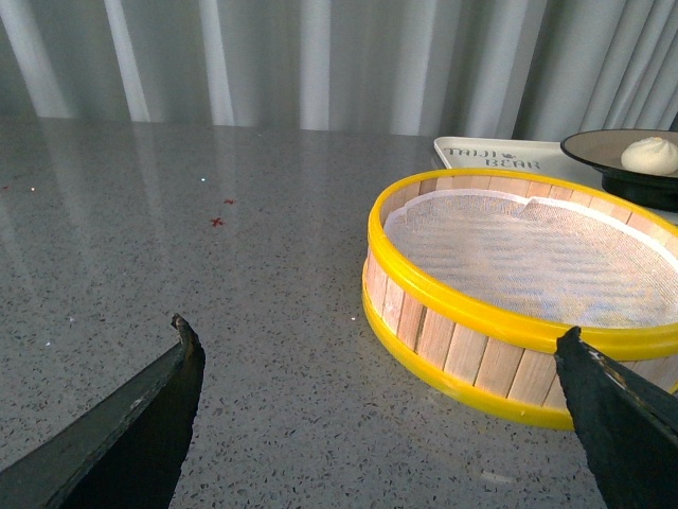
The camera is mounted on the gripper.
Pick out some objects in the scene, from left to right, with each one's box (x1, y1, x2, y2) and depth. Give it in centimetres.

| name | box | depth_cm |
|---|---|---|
| round wooden steamer basket | [362, 169, 678, 429] | 21.6 |
| white bread tray | [434, 137, 678, 224] | 64.0 |
| white steamed bun | [621, 137, 678, 176] | 46.6 |

